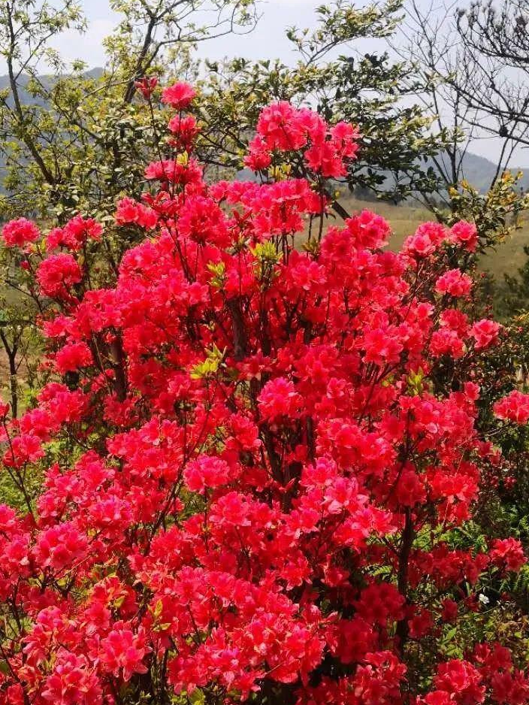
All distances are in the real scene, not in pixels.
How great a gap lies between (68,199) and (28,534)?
3.20 metres

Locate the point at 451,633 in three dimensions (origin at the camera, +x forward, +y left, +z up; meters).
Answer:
(3.39, -0.96, -1.43)

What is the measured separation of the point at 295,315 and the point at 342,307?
0.20 metres

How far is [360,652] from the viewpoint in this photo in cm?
214

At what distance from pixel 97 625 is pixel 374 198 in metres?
4.24

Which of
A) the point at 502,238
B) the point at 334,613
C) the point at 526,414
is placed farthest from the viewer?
the point at 502,238

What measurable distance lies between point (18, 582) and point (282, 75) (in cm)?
480

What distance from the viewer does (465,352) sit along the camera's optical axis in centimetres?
295

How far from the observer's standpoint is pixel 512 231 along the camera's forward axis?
15.0ft

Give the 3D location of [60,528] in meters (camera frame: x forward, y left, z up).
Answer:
(2.00, 0.63, -0.54)

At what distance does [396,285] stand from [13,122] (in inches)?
316

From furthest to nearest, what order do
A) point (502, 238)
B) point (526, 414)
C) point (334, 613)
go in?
point (502, 238), point (526, 414), point (334, 613)

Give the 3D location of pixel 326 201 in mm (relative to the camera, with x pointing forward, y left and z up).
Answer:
(2498, -250, 610)

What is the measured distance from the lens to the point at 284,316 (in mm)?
2619

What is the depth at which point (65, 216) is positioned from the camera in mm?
4564

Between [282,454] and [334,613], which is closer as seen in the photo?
[334,613]

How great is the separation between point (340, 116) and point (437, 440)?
3687mm

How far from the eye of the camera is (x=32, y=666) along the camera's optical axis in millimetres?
1923

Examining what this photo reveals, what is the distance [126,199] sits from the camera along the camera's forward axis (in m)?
3.04

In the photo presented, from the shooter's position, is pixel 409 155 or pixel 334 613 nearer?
pixel 334 613

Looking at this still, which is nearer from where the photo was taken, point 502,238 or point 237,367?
point 237,367

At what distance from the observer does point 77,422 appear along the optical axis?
3.12 metres

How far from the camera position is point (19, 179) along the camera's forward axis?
935 cm
